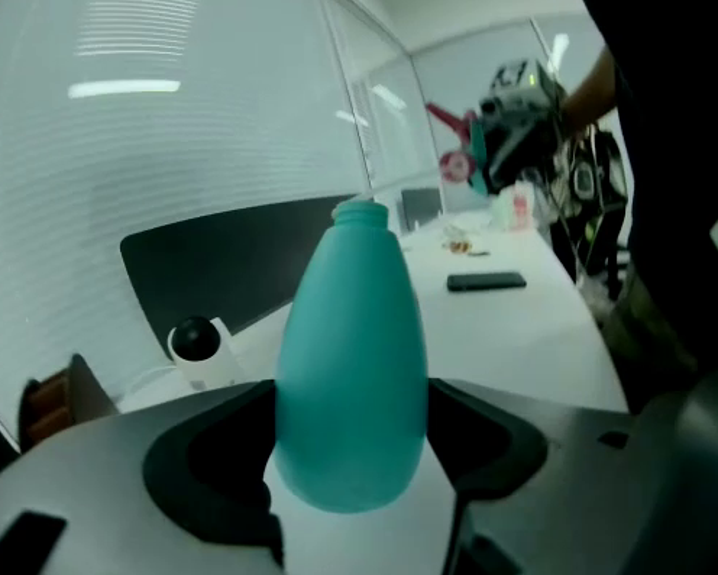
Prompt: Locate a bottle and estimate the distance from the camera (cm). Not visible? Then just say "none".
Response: (352, 354), 7.2 cm

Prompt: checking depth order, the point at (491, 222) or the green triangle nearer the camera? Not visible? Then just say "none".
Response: none

